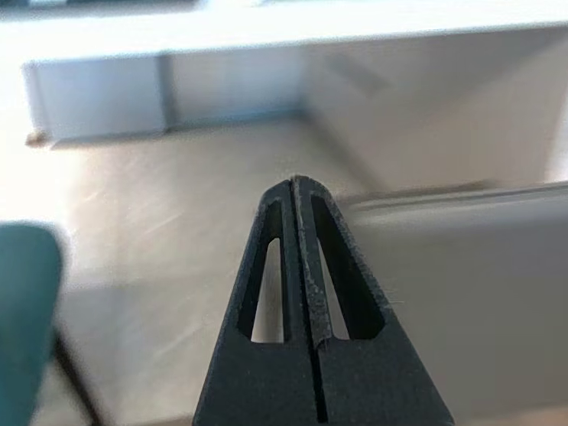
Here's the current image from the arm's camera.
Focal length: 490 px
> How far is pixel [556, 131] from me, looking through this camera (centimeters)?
99.0
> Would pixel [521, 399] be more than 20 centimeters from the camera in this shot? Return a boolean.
true
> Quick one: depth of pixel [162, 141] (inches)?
94.0
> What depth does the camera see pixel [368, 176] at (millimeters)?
1958
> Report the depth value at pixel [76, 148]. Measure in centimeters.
234.5
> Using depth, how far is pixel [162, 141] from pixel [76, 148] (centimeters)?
41.9
